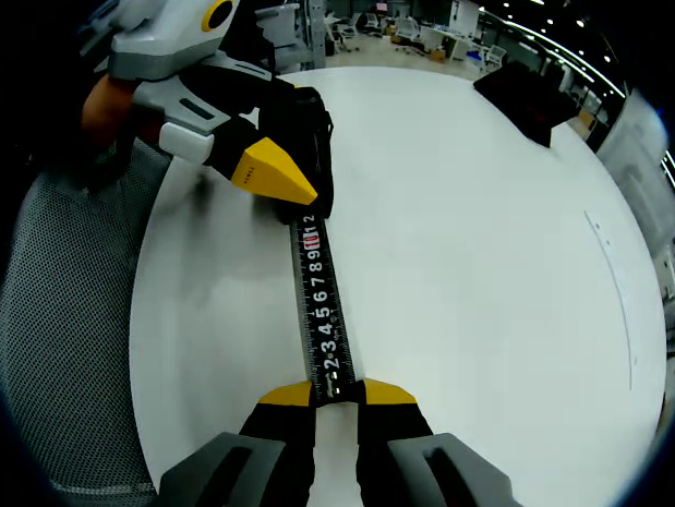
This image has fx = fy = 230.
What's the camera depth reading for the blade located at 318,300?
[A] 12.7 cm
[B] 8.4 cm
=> A
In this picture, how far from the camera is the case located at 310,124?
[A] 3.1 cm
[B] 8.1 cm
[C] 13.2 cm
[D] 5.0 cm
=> C
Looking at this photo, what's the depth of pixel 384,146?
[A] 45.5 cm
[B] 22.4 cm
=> B
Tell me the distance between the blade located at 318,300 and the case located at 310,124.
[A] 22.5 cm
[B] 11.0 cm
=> B
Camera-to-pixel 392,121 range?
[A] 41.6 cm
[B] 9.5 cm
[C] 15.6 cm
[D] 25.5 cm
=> D
